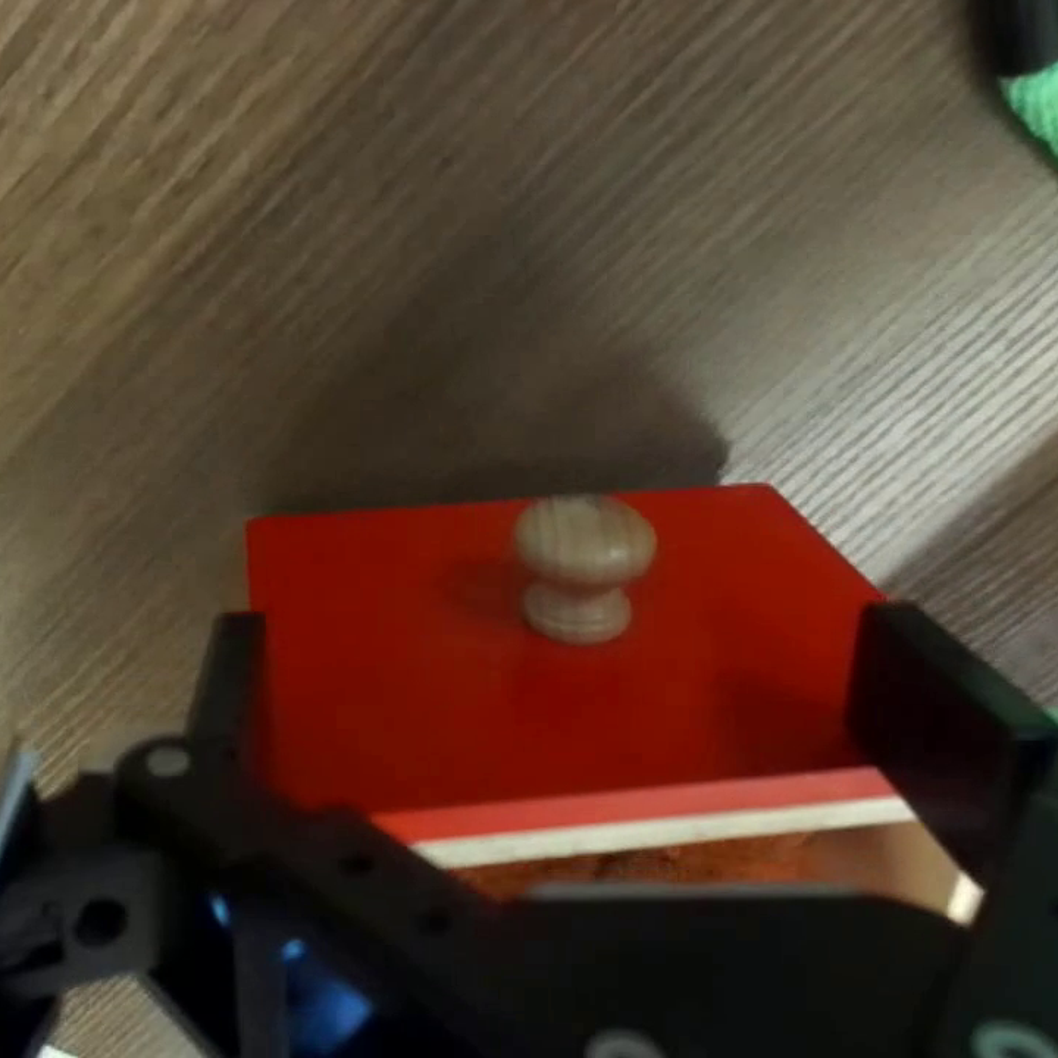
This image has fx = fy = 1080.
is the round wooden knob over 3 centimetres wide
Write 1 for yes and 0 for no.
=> 0
